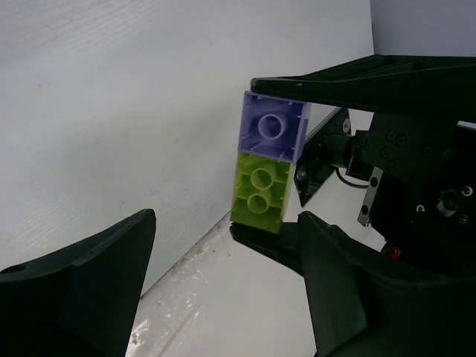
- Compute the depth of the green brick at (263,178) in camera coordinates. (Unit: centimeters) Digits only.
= 16.3
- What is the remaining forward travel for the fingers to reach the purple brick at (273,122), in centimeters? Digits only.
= 3.5
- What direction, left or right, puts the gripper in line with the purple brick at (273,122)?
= right
